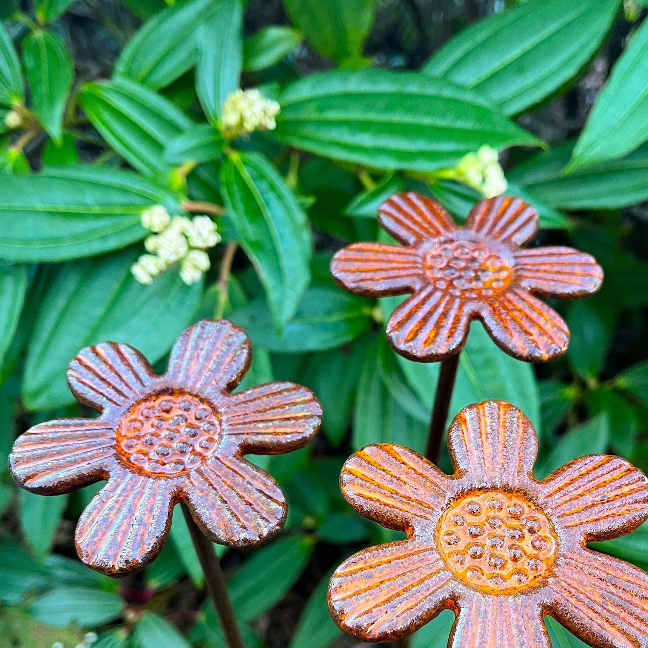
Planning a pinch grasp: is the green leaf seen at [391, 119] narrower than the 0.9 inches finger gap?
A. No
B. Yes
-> A.
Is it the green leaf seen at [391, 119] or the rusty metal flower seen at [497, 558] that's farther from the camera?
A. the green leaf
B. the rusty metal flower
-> A.
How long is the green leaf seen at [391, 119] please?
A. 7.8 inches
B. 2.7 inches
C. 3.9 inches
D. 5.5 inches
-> C.
